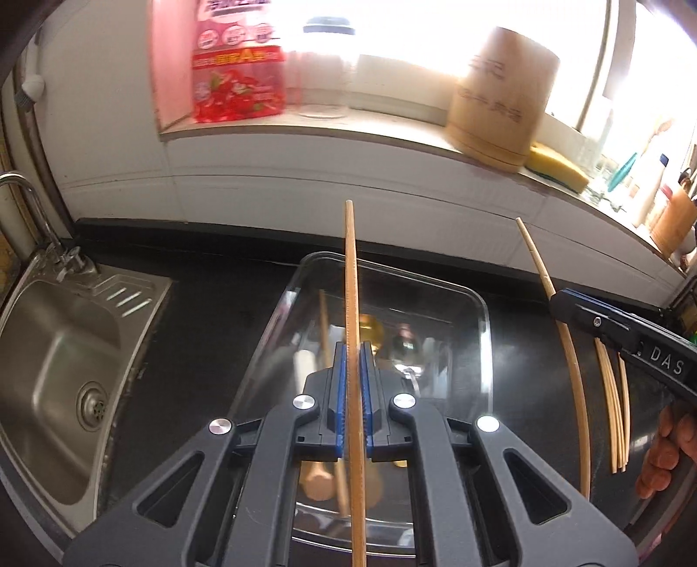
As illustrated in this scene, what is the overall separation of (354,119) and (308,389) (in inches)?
10.25

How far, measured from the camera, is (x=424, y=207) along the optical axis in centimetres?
27.6

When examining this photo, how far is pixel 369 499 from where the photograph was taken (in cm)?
17.2

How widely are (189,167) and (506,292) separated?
447 millimetres

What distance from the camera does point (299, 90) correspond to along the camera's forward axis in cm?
23.3

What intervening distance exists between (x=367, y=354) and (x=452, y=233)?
0.238 metres

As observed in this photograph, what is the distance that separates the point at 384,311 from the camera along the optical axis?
303 millimetres

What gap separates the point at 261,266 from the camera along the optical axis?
33.0 centimetres

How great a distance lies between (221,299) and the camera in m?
0.291

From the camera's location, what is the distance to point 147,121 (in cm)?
20.0

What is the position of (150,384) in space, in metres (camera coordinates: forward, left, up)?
(0.210, 0.210, -0.108)

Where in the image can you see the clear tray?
(479, 305)

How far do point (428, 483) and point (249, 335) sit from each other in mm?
254

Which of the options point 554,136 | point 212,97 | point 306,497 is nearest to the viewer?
point 306,497

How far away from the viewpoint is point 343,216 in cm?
29.6

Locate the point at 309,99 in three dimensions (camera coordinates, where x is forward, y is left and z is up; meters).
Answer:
(0.242, 0.043, 0.200)

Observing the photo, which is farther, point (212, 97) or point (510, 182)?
point (510, 182)

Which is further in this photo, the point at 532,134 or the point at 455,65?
the point at 455,65
